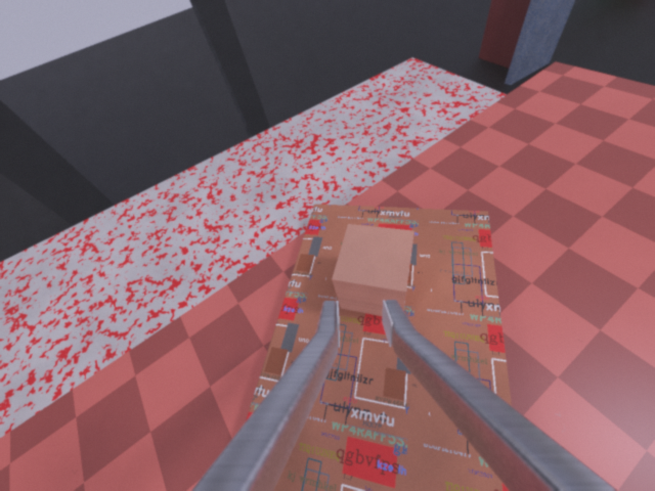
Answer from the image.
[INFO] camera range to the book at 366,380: 14.6 cm.
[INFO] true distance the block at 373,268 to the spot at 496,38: 196.8 cm.
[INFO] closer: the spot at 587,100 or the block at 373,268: The block at 373,268.
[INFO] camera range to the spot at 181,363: 18.4 cm.
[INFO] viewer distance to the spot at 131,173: 157.5 cm.
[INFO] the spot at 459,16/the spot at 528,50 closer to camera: The spot at 528,50.
